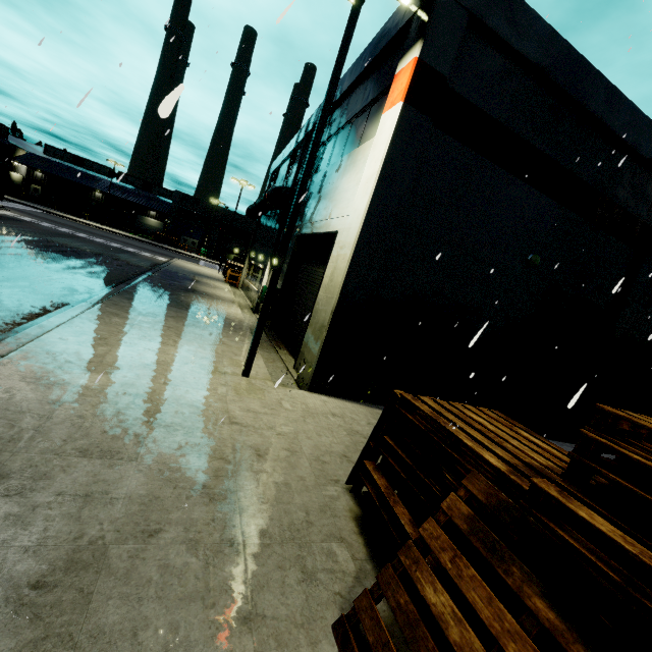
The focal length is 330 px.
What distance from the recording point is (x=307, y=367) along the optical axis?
895 centimetres

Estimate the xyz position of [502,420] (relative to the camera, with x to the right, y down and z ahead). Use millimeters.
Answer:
(2546, 1357, 4695)

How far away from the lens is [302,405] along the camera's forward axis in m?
7.62

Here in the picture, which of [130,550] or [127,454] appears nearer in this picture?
[130,550]

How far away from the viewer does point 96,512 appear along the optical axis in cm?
330

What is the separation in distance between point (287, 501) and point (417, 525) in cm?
168

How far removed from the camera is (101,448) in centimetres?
420

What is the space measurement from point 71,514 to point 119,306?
912 cm

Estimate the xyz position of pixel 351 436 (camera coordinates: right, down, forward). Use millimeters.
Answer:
(549, 2338, 6895)

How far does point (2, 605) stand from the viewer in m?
2.36

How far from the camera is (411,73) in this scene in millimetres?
7613

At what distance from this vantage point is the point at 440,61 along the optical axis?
305 inches

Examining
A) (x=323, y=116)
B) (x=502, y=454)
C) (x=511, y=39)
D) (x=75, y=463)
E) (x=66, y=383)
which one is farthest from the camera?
(x=511, y=39)

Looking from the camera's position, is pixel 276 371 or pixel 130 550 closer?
pixel 130 550

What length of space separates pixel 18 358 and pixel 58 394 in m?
1.49

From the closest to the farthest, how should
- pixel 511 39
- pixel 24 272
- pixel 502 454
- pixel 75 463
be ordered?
pixel 502 454
pixel 75 463
pixel 511 39
pixel 24 272

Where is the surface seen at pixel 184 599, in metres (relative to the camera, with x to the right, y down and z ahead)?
(-1.20, 2.34, 2.78)

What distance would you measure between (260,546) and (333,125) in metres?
14.7

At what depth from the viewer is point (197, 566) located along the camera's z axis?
10.2 feet

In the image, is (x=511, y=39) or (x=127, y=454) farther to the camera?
(x=511, y=39)

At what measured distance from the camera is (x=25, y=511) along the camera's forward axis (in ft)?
10.1

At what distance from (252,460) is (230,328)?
333 inches

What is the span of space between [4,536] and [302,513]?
2.90 m
